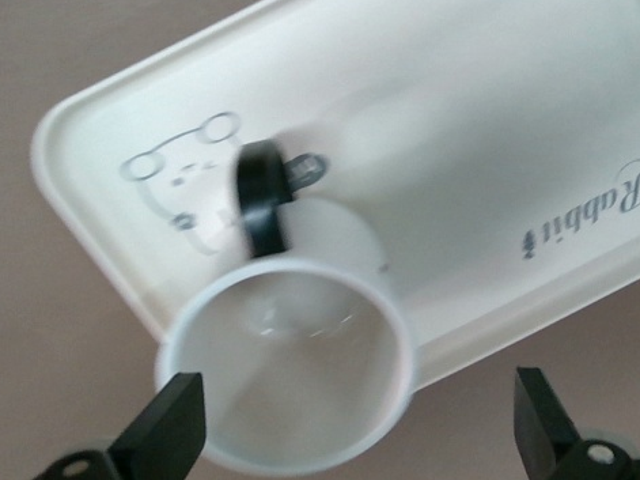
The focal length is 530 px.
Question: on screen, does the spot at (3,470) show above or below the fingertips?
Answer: below

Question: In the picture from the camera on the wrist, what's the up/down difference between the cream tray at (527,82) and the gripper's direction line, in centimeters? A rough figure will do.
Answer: up by 10

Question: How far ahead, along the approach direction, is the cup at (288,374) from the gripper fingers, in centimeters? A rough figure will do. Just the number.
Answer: 9

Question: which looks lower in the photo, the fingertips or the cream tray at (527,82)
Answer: the fingertips

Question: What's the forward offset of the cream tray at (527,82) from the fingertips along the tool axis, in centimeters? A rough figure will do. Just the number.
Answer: 11

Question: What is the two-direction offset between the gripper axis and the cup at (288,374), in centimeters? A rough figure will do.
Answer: left by 4 and down by 4

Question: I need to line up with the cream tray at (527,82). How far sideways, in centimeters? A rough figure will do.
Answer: right by 8

